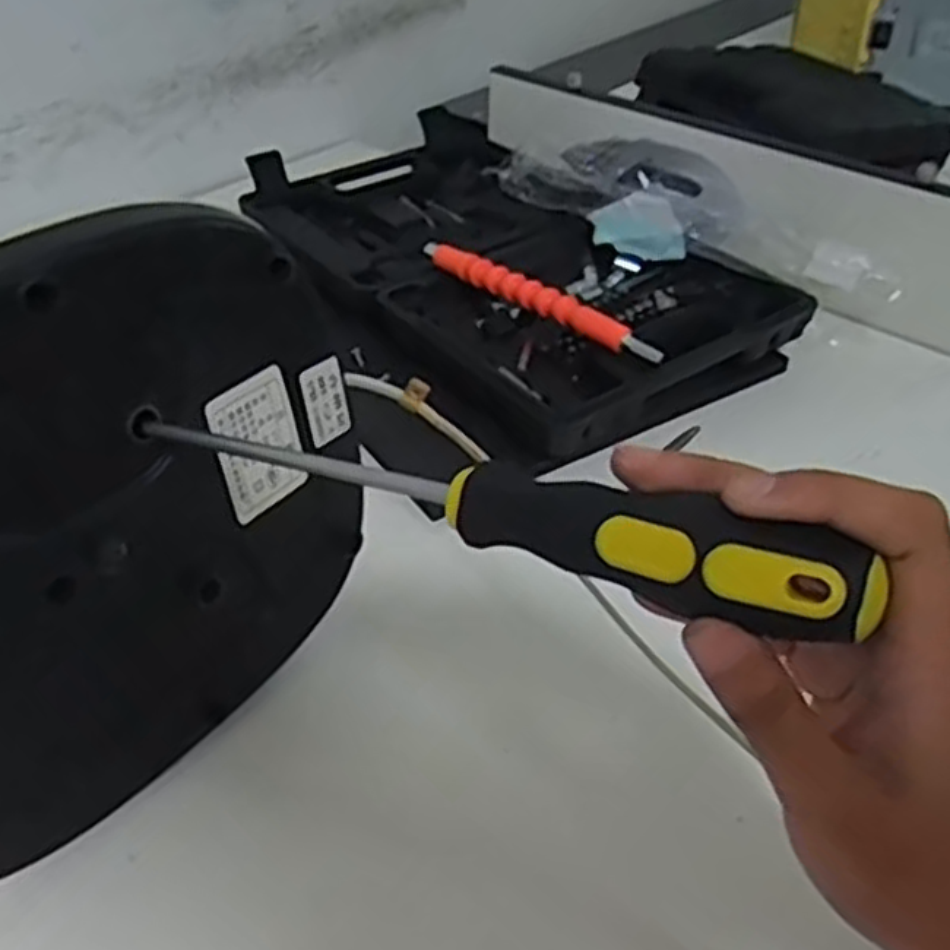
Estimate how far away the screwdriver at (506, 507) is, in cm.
25.7
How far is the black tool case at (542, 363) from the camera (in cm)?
62.1
